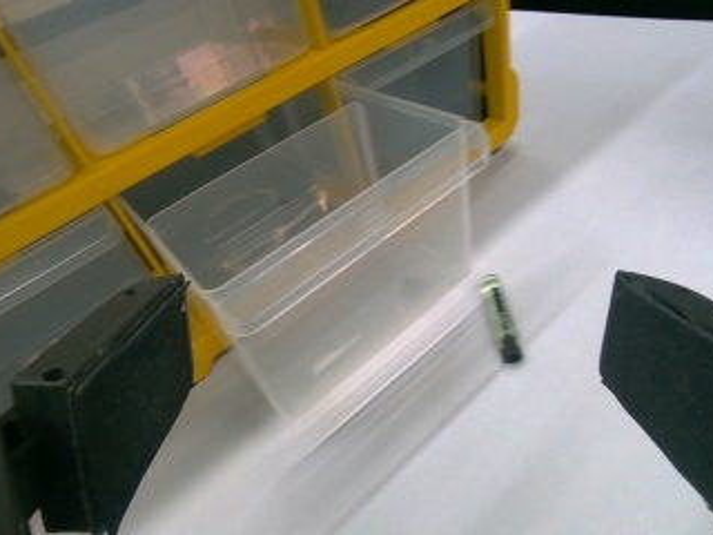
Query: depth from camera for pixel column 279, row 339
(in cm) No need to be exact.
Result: 17
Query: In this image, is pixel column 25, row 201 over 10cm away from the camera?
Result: yes
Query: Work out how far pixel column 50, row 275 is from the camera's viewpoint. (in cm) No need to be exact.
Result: 19
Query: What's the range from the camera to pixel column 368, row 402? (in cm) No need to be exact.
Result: 23
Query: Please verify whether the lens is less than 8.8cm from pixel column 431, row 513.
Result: no
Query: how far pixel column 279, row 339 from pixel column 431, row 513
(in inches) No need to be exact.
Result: 3
